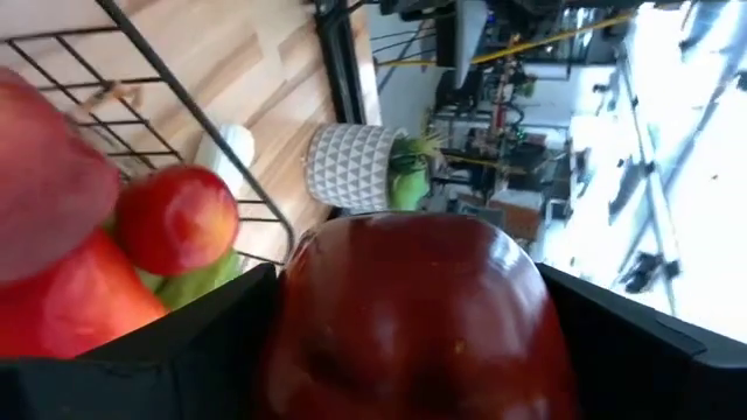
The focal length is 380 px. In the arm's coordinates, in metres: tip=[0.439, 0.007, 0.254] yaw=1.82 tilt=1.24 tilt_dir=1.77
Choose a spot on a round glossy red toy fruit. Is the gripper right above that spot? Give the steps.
Round glossy red toy fruit: at (418, 334)
Going straight down, the gripper lands at: (109, 219)
Error right in the image ≈ -0.039 m (as if seen from straight overhead; perspective puts the point's pixel right of the landing spot)
Error up in the image ≈ 0.014 m (as if seen from straight overhead; perspective puts the point's pixel below the landing spot)
Image right, in the arm's axes = (cos(yaw), sin(yaw)) = (cos(1.82), sin(1.82)) = (-0.247, 0.969)
Image up, in the arm's axes = (-sin(yaw), cos(yaw)) = (-0.969, -0.247)
Move = error right × image right + error up × image up = -0.039 × (-0.247, 0.969) + 0.014 × (-0.969, -0.247) = (-0.004, -0.041) m
New position = tip + move = (0.439, 0.007) + (-0.004, -0.041) = (0.435, -0.034) m
Length of the move = √((-0.004)² + (-0.041)²) = 0.041 m
Lined up (within 0.02 m)? 0.041 ≥ 0.02, so no
